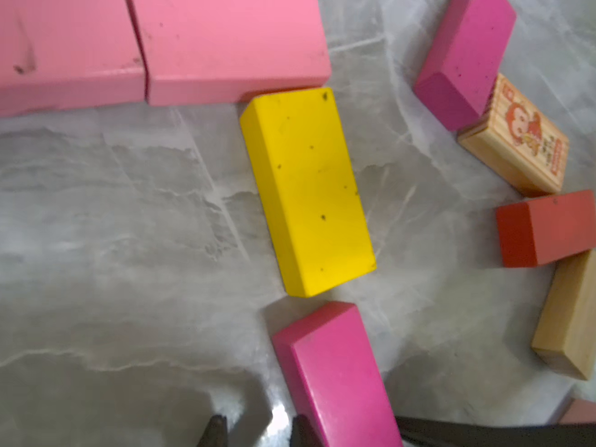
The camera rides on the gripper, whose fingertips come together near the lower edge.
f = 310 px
Before grasping the pink blocks, what lateral and vertical alignment move is needed in cm?
Answer: left: 0.7 cm; up: 10.1 cm
What's the planar correction from the current tool axis to the red block at x=545, y=229 in cm?
Answer: right: 13.8 cm; up: 3.5 cm
Relative to the gripper, how far over to the left or right is the plain wooden block at x=574, y=313 in cm?
Answer: right: 16.2 cm
Could you estimate how far the magenta block at x=339, y=398 is from the fingertips of the gripper in cm?
Answer: about 2.8 cm
Find the offset of the printed wooden block at x=517, y=134 from the fingertip point, expressed in the gripper frame. Report lengths in cm.
Answer: right: 12.0 cm; up: 7.3 cm; forward: 8.9 cm
how much further does the gripper need to advance to be level with the plain wooden block at x=574, y=313
Report lengths in cm.
Answer: about 6.5 cm
